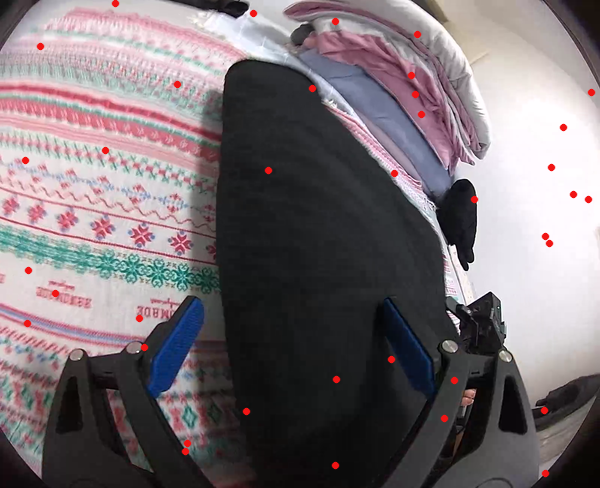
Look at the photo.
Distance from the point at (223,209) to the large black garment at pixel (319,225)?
5.5cm
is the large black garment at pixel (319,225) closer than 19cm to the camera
yes
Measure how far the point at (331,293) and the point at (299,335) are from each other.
2.6cm
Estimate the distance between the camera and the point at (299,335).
9.8cm
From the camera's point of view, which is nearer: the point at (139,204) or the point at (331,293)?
the point at (331,293)
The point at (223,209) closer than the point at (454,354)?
no
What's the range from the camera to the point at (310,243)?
11.9cm
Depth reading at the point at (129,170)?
13.5cm
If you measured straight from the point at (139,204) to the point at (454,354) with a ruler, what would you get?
19.5cm
